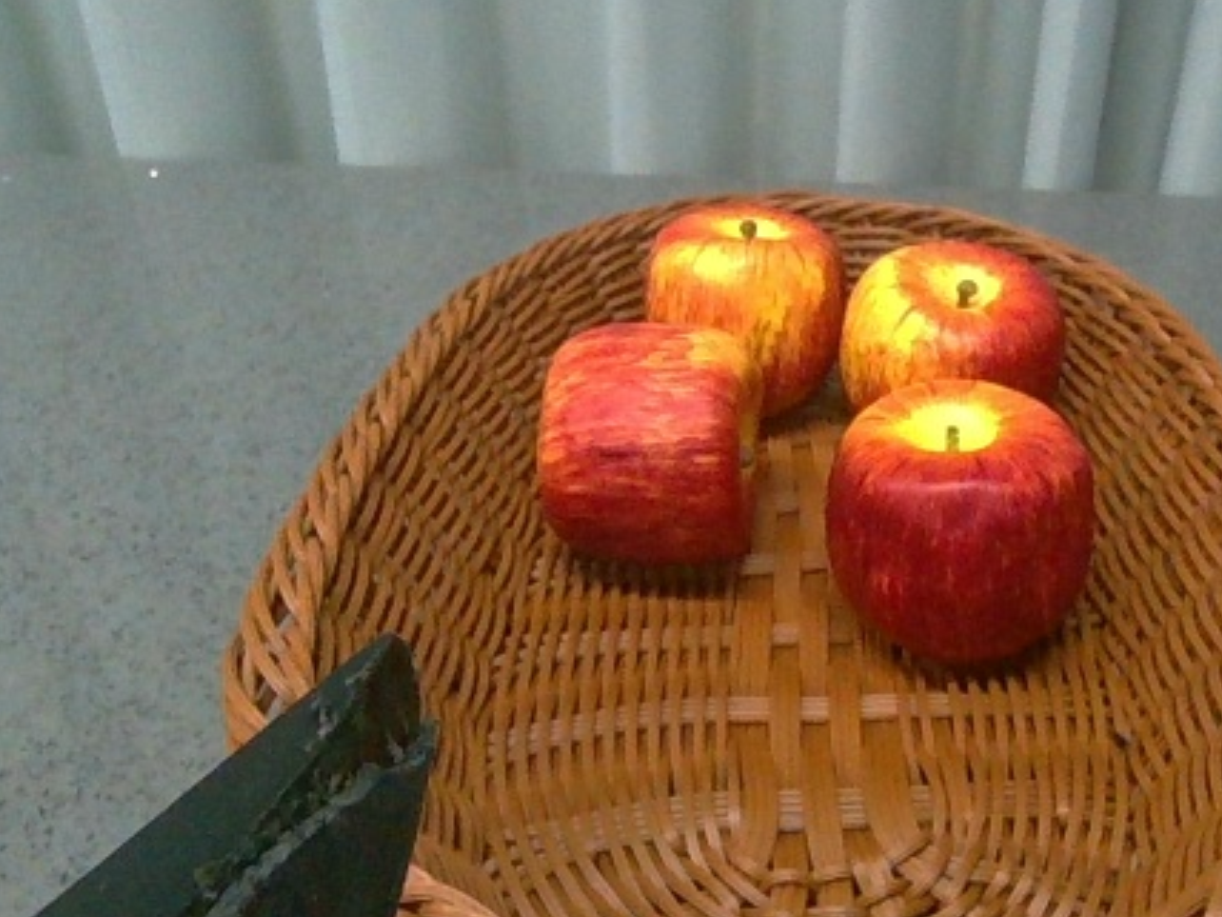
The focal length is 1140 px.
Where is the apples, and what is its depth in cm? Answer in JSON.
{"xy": [960, 515], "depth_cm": 26.0}
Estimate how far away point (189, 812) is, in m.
0.074
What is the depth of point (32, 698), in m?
0.298
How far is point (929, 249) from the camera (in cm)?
36.7
